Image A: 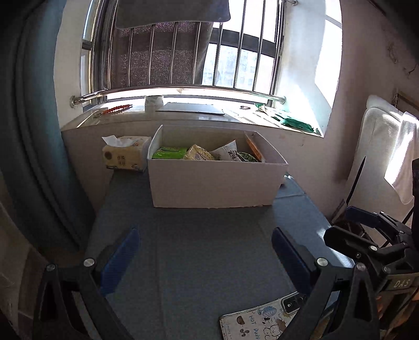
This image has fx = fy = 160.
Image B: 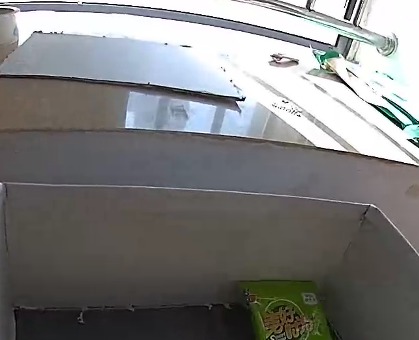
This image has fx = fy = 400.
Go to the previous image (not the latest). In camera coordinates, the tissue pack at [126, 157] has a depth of 0.408 metres.
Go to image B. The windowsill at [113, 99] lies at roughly 0.372 metres from the camera.
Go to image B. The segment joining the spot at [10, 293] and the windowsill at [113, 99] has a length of 0.202 metres.
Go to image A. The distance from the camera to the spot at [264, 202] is 0.369 metres.
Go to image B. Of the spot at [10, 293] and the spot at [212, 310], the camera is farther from the spot at [212, 310].
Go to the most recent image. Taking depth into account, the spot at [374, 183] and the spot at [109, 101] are 0.306 metres apart.
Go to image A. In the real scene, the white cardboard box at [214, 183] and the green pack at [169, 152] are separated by 0.128 metres, point to point.
